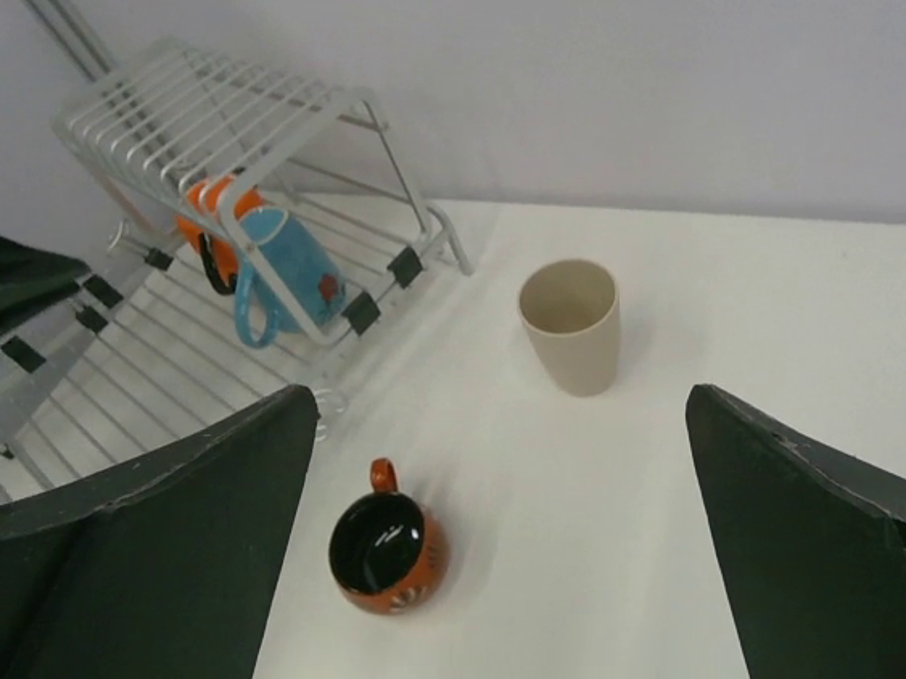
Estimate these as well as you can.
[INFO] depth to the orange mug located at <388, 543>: 473mm
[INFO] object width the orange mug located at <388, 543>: 83mm
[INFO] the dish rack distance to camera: 676mm
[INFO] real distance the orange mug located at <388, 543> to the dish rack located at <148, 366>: 380mm
